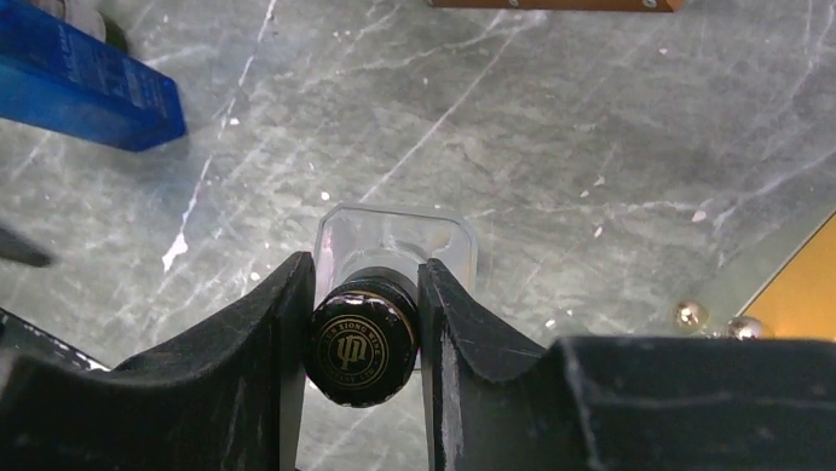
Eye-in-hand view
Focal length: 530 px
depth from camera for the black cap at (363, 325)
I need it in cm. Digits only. 12.3
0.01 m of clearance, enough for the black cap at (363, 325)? no
